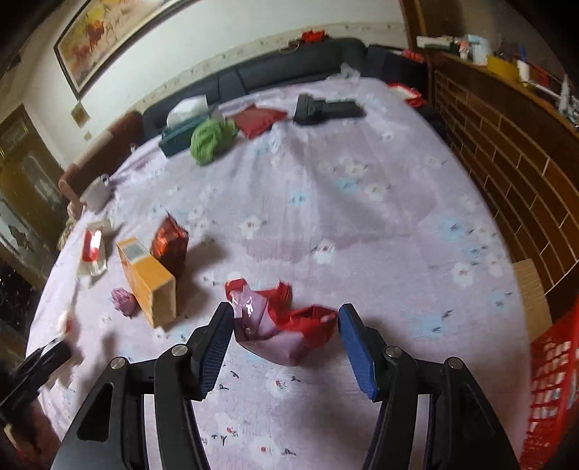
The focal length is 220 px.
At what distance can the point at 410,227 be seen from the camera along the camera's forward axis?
0.160 metres

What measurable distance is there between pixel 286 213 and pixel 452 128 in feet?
2.981

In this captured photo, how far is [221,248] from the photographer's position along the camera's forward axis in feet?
0.690

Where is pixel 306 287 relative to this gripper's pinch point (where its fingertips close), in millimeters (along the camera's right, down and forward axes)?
(15, -9, 32)

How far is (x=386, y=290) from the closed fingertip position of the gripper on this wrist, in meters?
0.070

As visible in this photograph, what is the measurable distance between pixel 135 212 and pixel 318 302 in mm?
357

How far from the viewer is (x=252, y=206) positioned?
23.2 cm

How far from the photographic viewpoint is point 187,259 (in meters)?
0.216

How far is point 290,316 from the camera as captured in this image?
0.363 feet

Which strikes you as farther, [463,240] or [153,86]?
[153,86]

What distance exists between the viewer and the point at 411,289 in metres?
0.133

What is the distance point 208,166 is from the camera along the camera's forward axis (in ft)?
1.076

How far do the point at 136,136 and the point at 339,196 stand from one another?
205.9cm

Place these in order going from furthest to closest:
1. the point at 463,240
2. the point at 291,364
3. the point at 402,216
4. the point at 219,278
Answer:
the point at 219,278, the point at 402,216, the point at 463,240, the point at 291,364

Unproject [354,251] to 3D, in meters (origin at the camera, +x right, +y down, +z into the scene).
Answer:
(0.053, 0.002, 0.165)

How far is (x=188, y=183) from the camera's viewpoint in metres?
0.318

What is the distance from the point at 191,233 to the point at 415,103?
3.311 feet

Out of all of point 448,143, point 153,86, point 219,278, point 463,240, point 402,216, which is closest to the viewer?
point 463,240

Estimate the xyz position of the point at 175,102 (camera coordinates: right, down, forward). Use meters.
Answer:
(-0.822, -1.110, 1.246)

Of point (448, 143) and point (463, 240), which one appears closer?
point (463, 240)

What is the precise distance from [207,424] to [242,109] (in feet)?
1.831

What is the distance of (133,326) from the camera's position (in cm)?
18.4

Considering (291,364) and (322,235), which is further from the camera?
(322,235)

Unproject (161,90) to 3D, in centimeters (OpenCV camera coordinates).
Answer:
(-106.3, -136.6, 131.3)

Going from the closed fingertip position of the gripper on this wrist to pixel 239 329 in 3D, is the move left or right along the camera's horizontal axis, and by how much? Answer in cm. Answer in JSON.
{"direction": "left", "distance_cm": 2.6}

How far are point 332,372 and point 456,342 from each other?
0.083m

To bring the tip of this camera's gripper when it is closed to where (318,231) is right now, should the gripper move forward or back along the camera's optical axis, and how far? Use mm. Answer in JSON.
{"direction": "forward", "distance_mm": 58}
